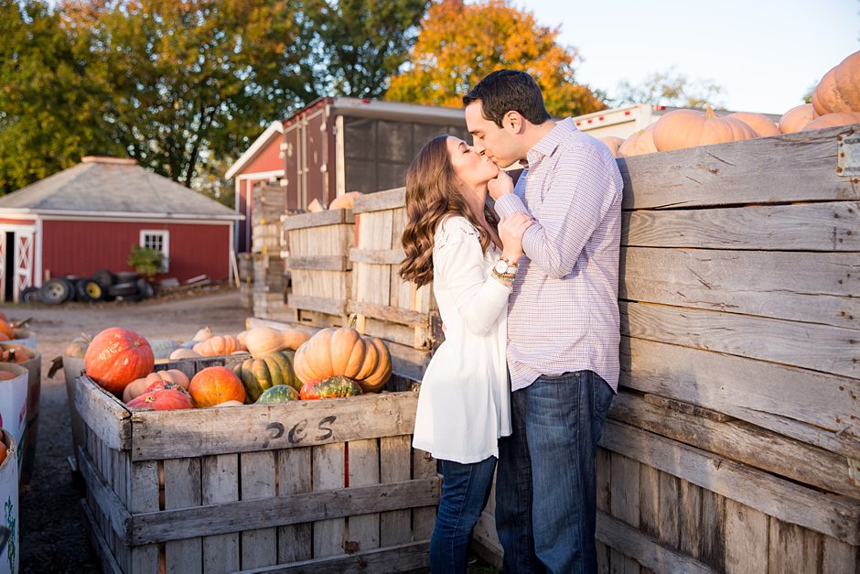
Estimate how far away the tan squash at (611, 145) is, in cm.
423.8
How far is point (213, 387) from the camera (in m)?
4.355
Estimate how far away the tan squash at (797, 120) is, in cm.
327.7
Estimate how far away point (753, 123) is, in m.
3.557
